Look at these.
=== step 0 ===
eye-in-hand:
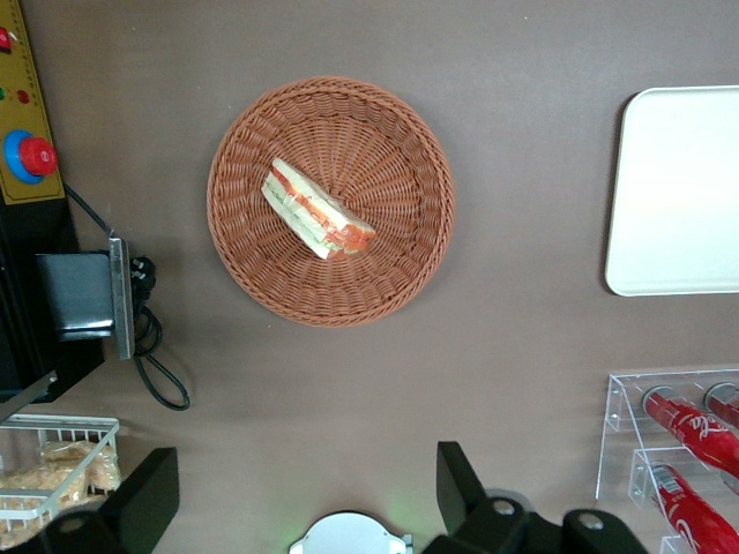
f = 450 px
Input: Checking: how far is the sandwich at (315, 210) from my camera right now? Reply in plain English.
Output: Its depth is about 19.0in.
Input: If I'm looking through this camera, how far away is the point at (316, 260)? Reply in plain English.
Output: Its depth is about 23.2in.
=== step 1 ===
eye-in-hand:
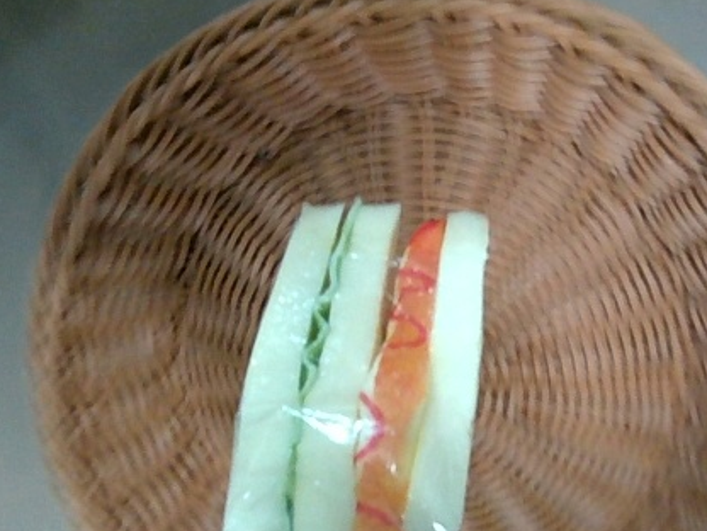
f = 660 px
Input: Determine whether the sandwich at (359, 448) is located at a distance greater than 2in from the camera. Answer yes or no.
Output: yes
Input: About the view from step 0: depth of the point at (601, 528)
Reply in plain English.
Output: The camera is 4.1in from the point at (601, 528).
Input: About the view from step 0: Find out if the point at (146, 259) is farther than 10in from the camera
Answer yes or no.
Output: yes
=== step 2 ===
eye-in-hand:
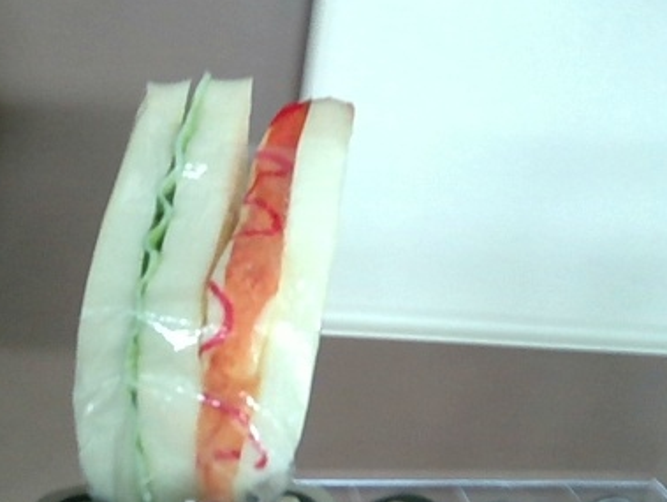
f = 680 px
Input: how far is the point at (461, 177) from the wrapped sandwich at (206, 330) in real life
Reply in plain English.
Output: 14.2in or so.
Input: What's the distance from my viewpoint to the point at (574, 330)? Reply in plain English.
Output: Its depth is about 20.5in.
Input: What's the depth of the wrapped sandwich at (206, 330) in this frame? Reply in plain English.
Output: Roughly 4.8in from the viewpoint.
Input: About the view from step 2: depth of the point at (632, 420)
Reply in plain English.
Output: It's about 22.1in away.
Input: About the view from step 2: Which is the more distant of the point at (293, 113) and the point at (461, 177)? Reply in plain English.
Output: Farther: the point at (461, 177)
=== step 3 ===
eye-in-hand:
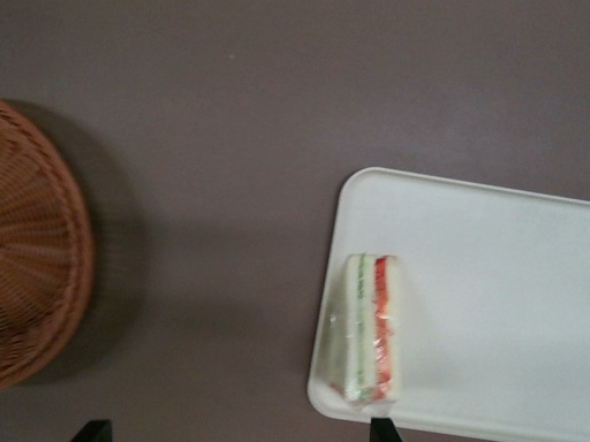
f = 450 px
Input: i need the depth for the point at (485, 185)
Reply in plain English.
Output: The depth is 17.3in.
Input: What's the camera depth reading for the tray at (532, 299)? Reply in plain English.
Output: Depth: 17.8in.
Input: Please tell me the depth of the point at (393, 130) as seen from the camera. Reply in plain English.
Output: Somewhere near 17.5in.
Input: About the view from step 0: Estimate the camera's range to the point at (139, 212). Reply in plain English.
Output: Its depth is about 23.1in.
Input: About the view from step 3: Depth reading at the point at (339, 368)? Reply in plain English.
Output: The camera is 17.9in from the point at (339, 368).
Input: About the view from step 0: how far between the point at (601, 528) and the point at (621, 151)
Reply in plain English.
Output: approx 22.6in
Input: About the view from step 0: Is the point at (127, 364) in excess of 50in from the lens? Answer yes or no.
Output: no
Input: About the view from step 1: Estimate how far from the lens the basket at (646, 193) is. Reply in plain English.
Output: Close to 9.1in.
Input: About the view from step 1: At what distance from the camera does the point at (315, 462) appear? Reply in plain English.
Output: The point at (315, 462) sits about 4.9in away.
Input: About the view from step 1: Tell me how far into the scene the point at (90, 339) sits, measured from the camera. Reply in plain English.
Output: It's about 10.7in away.
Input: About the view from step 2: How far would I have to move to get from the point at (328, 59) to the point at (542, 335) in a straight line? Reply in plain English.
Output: ~10.1in
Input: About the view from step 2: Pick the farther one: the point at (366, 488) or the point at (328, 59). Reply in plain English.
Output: The point at (366, 488), I'd say.
